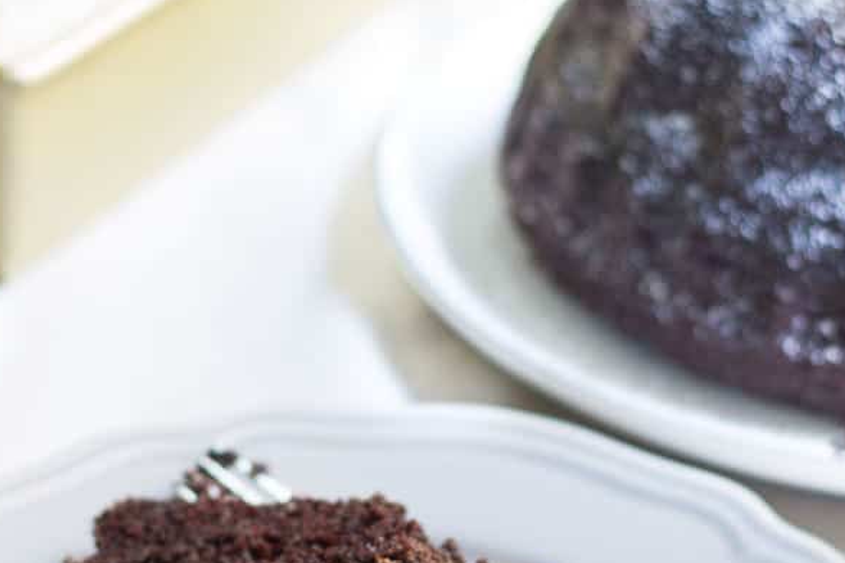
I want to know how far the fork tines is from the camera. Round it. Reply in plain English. It's 68 centimeters away.
